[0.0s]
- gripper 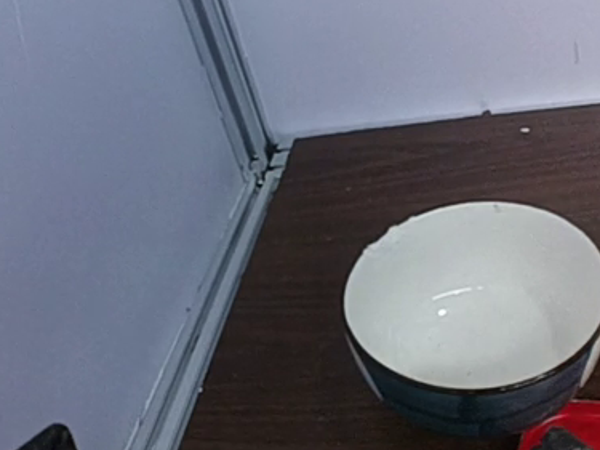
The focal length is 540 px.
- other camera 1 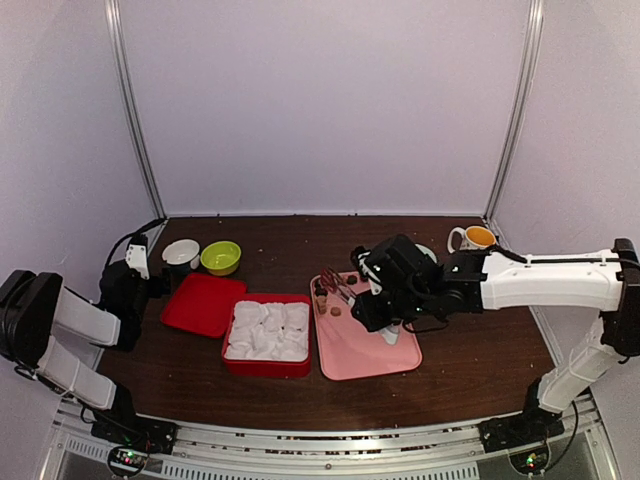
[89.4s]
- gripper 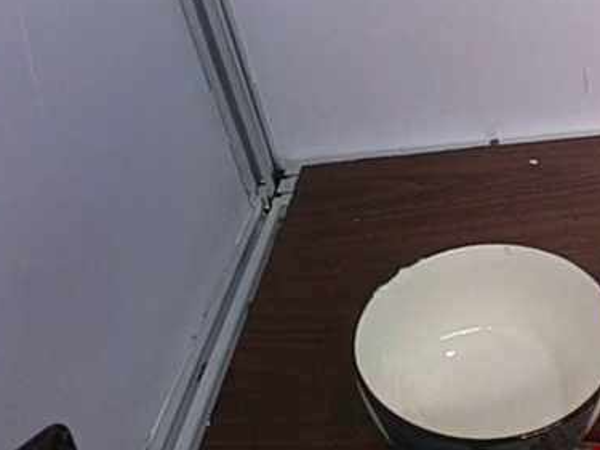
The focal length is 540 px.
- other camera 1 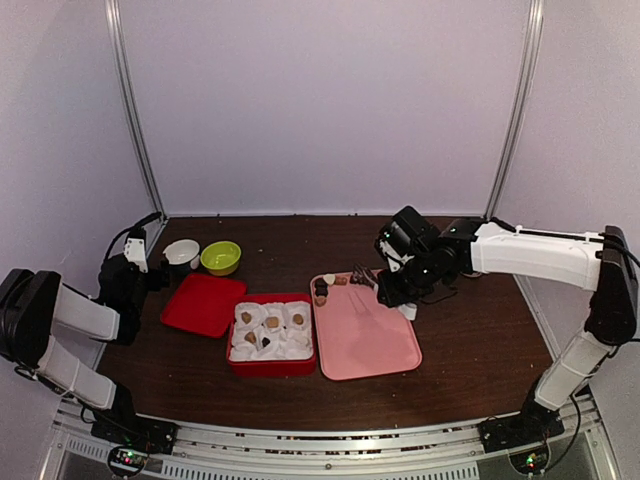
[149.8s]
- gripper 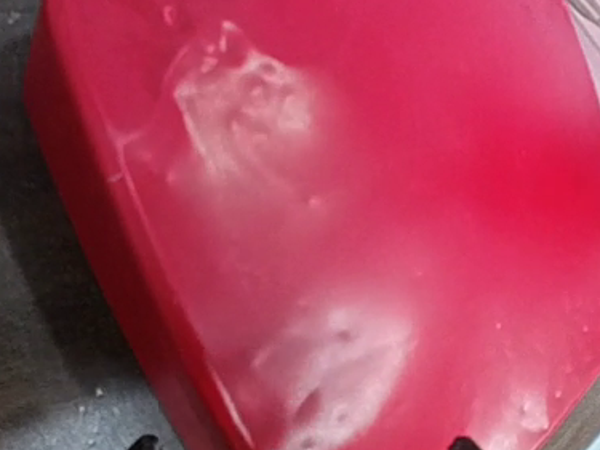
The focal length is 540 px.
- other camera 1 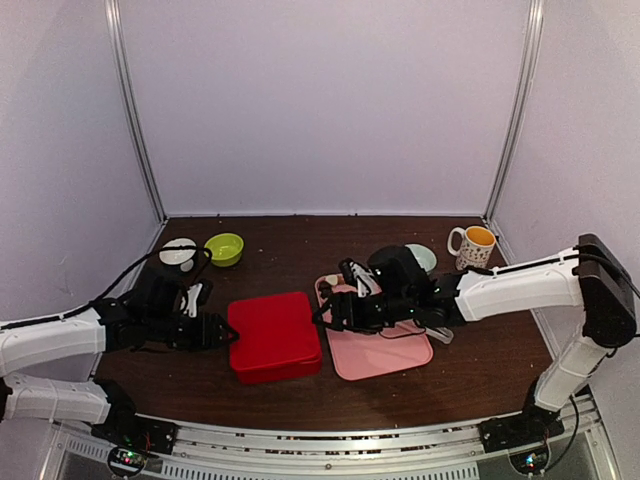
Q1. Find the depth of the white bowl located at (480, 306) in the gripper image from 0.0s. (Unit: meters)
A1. 0.254

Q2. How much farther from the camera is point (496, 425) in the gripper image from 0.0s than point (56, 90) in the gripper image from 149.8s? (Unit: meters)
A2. 0.082

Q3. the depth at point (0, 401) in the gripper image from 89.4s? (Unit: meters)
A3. 0.216

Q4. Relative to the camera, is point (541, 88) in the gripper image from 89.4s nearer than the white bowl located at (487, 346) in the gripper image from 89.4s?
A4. No.

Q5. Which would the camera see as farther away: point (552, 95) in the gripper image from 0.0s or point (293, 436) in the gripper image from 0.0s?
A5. point (552, 95) in the gripper image from 0.0s

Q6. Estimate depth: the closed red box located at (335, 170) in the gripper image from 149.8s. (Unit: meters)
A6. 0.118

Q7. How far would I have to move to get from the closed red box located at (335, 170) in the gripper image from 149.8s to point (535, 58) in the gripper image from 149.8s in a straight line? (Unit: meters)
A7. 0.095

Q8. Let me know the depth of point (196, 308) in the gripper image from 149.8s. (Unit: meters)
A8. 0.101

